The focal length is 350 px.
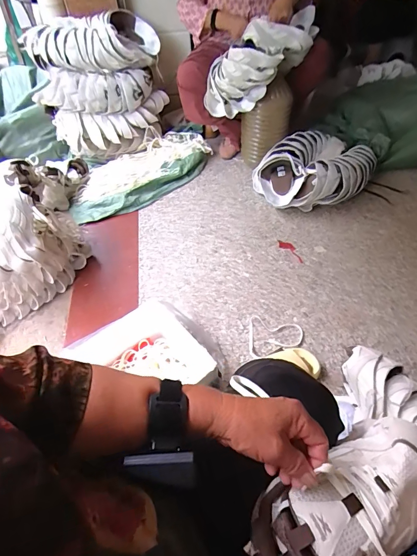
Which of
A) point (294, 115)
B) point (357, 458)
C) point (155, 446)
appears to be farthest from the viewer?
point (294, 115)

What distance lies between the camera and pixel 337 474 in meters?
0.361

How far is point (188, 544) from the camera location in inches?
12.27

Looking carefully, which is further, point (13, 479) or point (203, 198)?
point (203, 198)

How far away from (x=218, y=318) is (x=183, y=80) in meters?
1.019

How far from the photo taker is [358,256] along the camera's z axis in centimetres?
116.7

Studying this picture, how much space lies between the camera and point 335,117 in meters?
1.580

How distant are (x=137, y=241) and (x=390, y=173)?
3.444ft

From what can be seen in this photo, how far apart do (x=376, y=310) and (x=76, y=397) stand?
0.930 m

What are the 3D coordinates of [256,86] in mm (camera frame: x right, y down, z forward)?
(168, -665, 1199)

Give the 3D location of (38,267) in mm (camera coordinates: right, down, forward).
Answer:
(-515, -32, 1046)

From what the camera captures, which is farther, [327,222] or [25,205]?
[327,222]

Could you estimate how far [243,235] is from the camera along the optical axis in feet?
4.124

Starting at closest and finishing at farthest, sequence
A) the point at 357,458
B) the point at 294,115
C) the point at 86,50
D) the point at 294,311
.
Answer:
the point at 357,458 → the point at 294,311 → the point at 86,50 → the point at 294,115

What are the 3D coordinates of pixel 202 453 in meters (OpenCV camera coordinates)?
(-0.007, 0.192, 0.379)

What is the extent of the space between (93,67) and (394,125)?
4.261 feet

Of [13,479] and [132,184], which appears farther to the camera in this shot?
[132,184]

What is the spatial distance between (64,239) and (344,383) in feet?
2.958

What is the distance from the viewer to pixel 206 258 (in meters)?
1.191

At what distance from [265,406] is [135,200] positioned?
119.5 centimetres

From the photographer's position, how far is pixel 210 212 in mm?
1342

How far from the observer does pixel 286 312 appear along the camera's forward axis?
1033mm

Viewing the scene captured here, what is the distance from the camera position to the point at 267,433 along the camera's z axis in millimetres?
318
